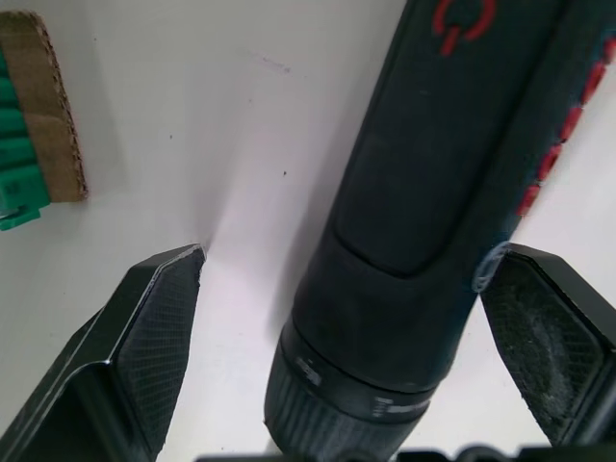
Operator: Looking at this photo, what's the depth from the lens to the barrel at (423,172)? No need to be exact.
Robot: The barrel at (423,172) appears at a camera distance of 7 cm.
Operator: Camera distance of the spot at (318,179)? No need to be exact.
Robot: Relative to the camera, the spot at (318,179) sits at a depth of 10 cm.
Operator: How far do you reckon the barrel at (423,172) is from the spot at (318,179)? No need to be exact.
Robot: Measured in 3D, the distance from the barrel at (423,172) to the spot at (318,179) is 3 cm.
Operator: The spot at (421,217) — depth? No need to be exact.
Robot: Along the camera's viewing axis, the spot at (421,217) is 7 cm out.
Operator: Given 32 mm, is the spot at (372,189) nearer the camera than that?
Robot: no
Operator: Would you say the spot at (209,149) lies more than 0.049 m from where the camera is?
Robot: yes
